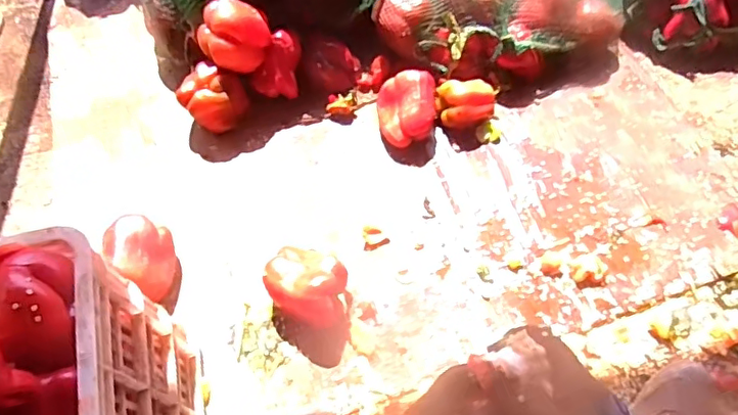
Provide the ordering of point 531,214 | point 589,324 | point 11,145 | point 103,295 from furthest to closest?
point 11,145 > point 531,214 > point 589,324 > point 103,295

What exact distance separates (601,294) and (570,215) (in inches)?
5.36

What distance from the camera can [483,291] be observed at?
0.81 meters

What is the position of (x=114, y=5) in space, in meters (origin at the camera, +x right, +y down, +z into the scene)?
(-0.535, -0.425, 1.200)

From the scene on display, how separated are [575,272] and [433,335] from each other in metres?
0.22

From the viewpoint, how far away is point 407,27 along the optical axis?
3.076 feet

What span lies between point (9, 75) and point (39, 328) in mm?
866

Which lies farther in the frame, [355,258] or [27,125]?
[27,125]

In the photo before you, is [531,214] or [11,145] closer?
[531,214]

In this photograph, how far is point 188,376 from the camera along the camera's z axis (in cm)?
72.3

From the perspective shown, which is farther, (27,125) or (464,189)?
(27,125)

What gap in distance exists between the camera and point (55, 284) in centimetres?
48.9

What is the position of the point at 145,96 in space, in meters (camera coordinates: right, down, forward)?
(-0.404, -0.201, 1.031)

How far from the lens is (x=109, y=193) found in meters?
0.93

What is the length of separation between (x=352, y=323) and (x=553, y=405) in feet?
1.46

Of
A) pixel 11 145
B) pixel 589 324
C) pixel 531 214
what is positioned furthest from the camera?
pixel 11 145

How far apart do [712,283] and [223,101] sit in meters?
0.78

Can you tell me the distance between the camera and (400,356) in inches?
29.96

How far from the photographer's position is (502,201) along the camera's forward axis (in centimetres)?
88.1

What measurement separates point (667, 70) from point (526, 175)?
0.38 meters

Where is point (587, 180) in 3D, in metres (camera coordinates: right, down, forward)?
(0.343, -0.043, 0.896)

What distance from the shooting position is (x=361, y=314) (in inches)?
31.26
